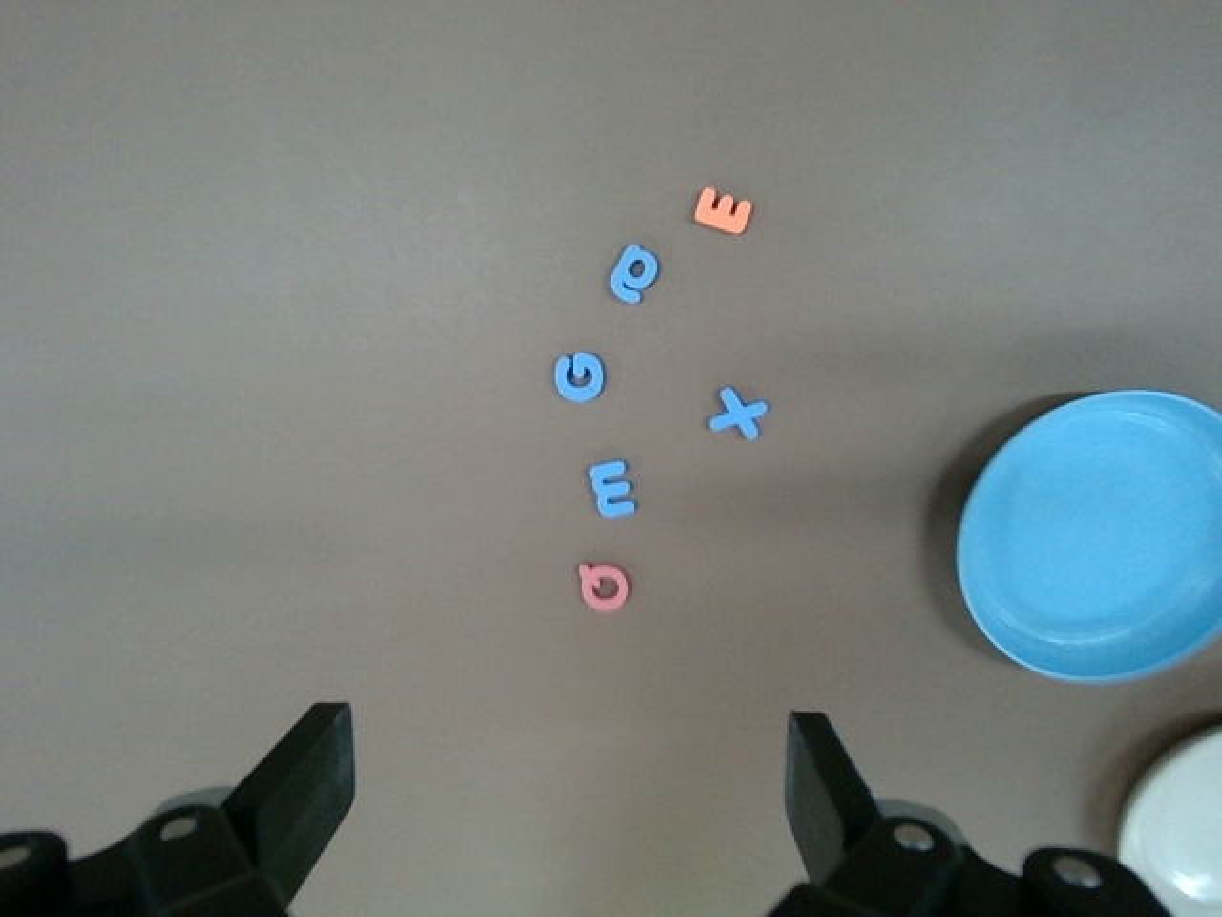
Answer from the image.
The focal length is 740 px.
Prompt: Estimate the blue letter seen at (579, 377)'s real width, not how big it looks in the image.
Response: 3.3 centimeters

